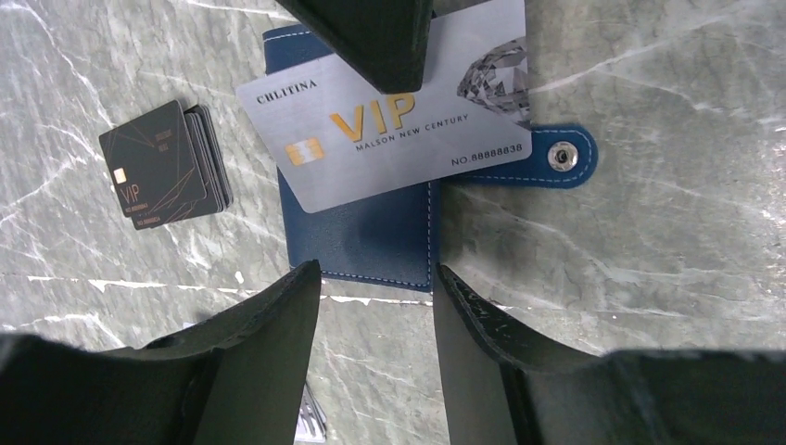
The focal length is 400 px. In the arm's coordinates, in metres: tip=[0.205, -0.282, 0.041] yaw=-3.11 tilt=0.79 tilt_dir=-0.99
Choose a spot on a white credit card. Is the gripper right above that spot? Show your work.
White credit card: pixel (359, 143)
Where the gripper would land: (394, 260)
Error right in the picture: about -0.003 m
Error up in the picture: about 0.047 m
Picture right, in the arm's axes = (cos(yaw), sin(yaw)) = (cos(-3.11), sin(-3.11)) = (-1.000, -0.032)
Picture up, in the arm's axes = (-sin(yaw), cos(yaw)) = (0.032, -1.000)
Move = error right * picture right + error up * picture up = -0.003 * (-1.000, -0.032) + 0.047 * (0.032, -1.000) = (0.005, -0.047) m
Goal = tip + move = (0.205, -0.282) + (0.005, -0.047) = (0.210, -0.329) m
Length of the move = sqrt(0.005^2 + (-0.047)^2) = 0.047 m
Lined up (within 0.02 m)? 0.047 >= 0.02, so no
